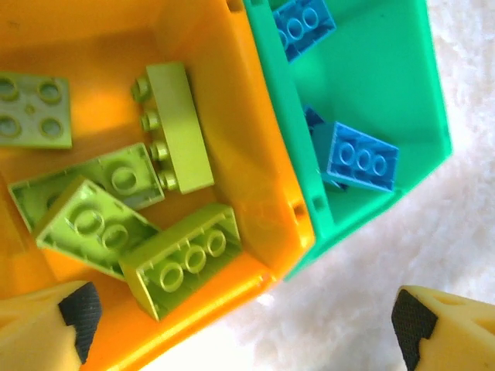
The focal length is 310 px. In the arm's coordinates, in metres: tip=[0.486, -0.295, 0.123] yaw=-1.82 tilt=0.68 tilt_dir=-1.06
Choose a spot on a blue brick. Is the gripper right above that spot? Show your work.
Blue brick: at (354, 158)
Spot straight below the gripper: (176, 255)
Error right in the image ≈ 0.109 m
Error up in the image ≈ 0.053 m
Image right, in the arm's axes = (cos(yaw), sin(yaw)) = (cos(-1.82), sin(-1.82)) = (-0.247, -0.969)
Image up, in the arm's axes = (-sin(yaw), cos(yaw)) = (0.969, -0.247)
Move = error right × image right + error up × image up = 0.109 × (-0.247, -0.969) + 0.053 × (0.969, -0.247) = (0.024, -0.119) m
New position = tip + move = (0.486, -0.295) + (0.024, -0.119) = (0.510, -0.414) m
Distance to move = √(0.024² + (-0.119)²) = 0.121 m
Lined up (within 0.02 m)? 0.121 ≥ 0.02, so no
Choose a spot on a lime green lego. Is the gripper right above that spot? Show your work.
Lime green lego: at (35, 102)
Spot straight below the gripper: (176, 255)
Error right in the image ≈ -0.061 m
Error up in the image ≈ 0.071 m
Image right, in the arm's axes = (cos(yaw), sin(yaw)) = (cos(-1.82), sin(-1.82)) = (-0.247, -0.969)
Image up, in the arm's axes = (-sin(yaw), cos(yaw)) = (0.969, -0.247)
Move = error right × image right + error up × image up = -0.061 × (-0.247, -0.969) + 0.071 × (0.969, -0.247) = (0.084, 0.042) m
New position = tip + move = (0.486, -0.295) + (0.084, 0.042) = (0.570, -0.253) m
Distance to move = √(0.084² + 0.042²) = 0.094 m
Lined up (within 0.02 m)? 0.094 ≥ 0.02, so no
